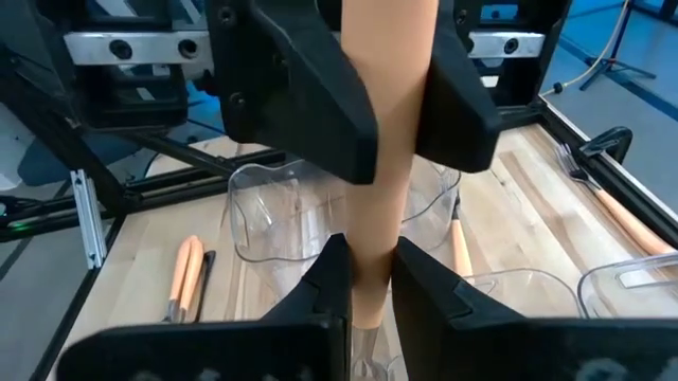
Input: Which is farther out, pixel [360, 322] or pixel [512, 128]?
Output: pixel [512, 128]
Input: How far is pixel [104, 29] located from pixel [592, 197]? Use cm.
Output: 52.5 centimetres
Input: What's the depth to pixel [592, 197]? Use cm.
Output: 44.4 centimetres
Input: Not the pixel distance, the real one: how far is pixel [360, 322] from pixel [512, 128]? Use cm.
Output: 55.8 centimetres
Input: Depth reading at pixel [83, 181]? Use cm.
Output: 53.2 centimetres
